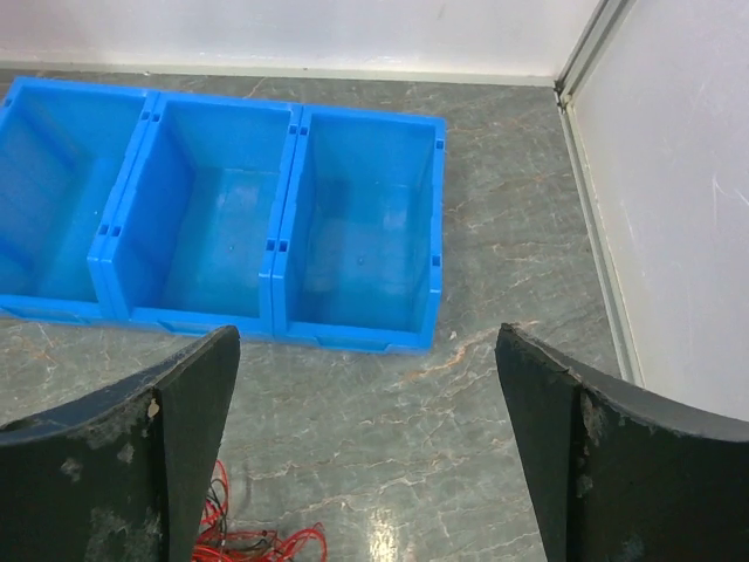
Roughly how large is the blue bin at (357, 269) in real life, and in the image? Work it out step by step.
Real size ≈ 24.4 cm
Edge pixels: (350, 348), (373, 112)
Apparent size = √((373 − 350)² + (348 − 112)²) = 237 px
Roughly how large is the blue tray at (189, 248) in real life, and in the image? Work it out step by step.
Real size ≈ 24.5 cm
Edge pixels: (180, 333), (211, 97)
Apparent size = √((211 − 180)² + (333 − 97)²) = 238 px
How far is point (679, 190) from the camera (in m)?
0.472
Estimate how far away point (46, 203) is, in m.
0.526
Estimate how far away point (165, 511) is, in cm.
9.7
